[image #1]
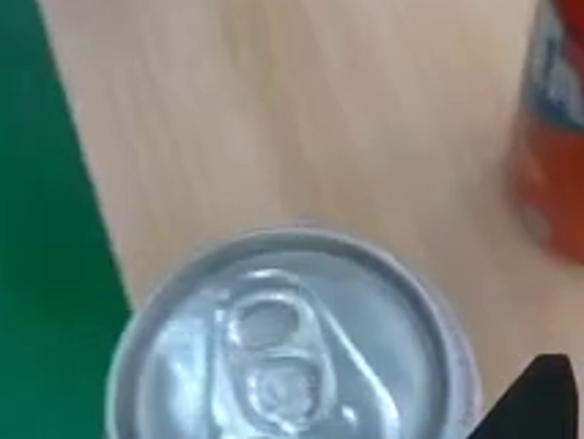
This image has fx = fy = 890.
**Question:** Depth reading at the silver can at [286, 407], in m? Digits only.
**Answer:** 0.145

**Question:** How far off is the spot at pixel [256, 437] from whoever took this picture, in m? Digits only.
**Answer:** 0.143

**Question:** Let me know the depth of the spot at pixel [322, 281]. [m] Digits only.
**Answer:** 0.153

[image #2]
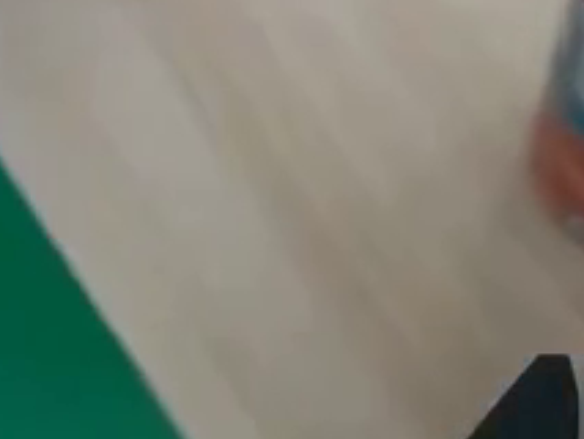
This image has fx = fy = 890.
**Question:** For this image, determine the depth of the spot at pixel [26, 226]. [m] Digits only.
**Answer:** 0.328

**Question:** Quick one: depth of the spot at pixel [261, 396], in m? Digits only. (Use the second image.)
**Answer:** 0.255

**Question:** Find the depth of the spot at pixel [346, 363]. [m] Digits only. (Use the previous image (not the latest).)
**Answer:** 0.147

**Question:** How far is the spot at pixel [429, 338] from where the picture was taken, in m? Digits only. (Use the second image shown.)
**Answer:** 0.252

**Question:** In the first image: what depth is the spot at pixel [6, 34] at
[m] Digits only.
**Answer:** 0.392

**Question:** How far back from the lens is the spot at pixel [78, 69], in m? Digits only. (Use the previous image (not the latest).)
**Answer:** 0.327

